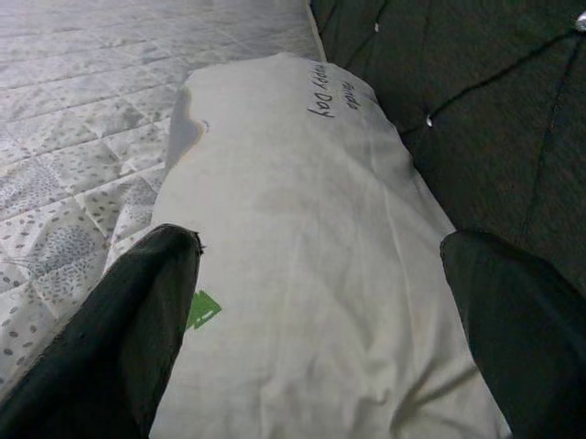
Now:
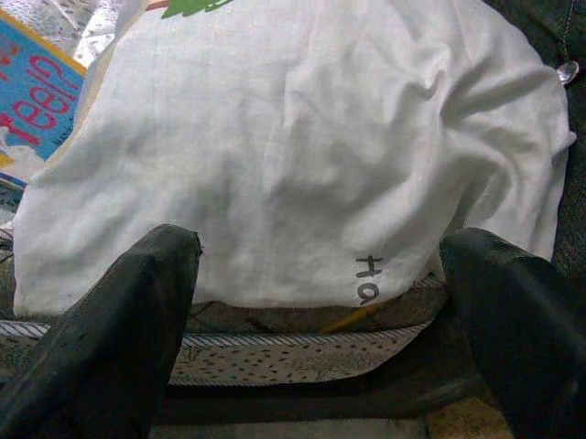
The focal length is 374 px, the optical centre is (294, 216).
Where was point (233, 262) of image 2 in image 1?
out of view
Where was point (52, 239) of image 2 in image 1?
out of view
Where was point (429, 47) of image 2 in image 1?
[373, 359]
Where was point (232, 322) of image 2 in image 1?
out of view
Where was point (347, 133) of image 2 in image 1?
out of view
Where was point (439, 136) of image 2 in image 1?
out of view
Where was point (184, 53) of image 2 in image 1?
[180, 382]
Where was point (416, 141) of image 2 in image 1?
out of view
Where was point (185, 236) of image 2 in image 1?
on the gripper
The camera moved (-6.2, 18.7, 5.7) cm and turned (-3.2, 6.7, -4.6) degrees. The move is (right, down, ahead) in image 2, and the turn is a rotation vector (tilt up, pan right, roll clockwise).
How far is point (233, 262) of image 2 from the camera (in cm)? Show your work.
Match in image 1: out of view, so can't triangulate
Estimated depth: about 22.7 cm
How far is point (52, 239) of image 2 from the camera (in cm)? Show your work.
Match in image 1: out of view, so can't triangulate
Estimated depth: about 21.0 cm
